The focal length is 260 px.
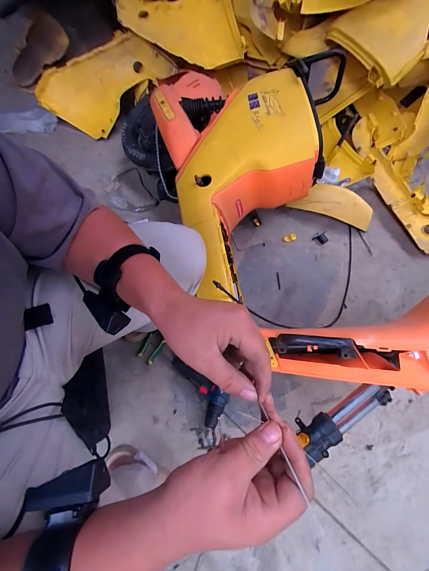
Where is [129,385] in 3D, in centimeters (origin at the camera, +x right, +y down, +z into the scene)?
(-26.9, 31.5, 81.8)

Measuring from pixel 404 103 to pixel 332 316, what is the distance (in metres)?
1.130

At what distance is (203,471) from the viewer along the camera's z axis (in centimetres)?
20.5

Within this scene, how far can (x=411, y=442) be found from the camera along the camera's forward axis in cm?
76.9

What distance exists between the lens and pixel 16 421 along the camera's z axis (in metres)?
0.386

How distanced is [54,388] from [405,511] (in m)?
0.946

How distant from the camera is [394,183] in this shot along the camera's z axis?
40.95 inches

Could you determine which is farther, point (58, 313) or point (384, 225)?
point (384, 225)

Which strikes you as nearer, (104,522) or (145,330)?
(104,522)

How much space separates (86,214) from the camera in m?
0.343

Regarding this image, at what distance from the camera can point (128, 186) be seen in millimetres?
1067

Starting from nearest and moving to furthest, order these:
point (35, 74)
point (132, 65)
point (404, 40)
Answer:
point (404, 40) < point (132, 65) < point (35, 74)

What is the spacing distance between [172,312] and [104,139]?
1.178 metres

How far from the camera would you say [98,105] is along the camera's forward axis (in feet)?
3.617

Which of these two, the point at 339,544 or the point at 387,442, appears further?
the point at 387,442

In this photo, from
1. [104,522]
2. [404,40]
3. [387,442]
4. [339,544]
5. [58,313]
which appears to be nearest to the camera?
[104,522]

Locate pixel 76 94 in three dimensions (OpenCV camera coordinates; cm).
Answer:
(-59.1, -82.1, 111.3)

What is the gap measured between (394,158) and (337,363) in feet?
3.688

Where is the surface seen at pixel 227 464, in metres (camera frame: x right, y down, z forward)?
(0.010, 0.142, 0.205)

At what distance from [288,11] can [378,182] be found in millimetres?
688

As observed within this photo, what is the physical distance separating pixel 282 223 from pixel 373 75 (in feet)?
1.828

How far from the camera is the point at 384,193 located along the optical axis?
102.8 centimetres

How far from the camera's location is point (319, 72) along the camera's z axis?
1.015m
